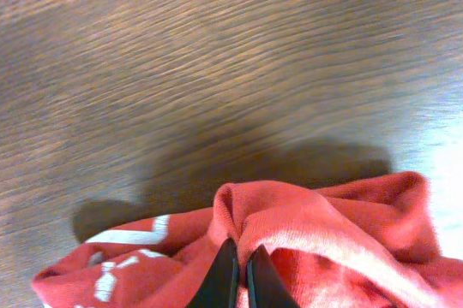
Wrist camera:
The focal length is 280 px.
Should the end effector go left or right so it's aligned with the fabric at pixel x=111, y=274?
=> Left, judging by the image.
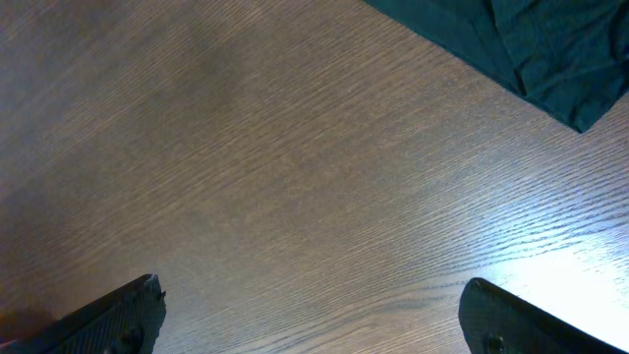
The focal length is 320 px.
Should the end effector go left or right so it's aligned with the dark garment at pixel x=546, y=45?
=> Right, judging by the image.
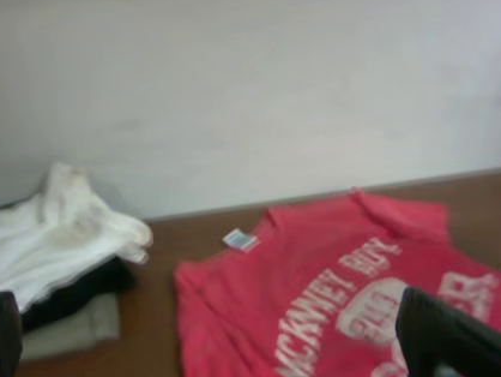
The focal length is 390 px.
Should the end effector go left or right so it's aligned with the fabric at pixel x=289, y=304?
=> Right, judging by the image.
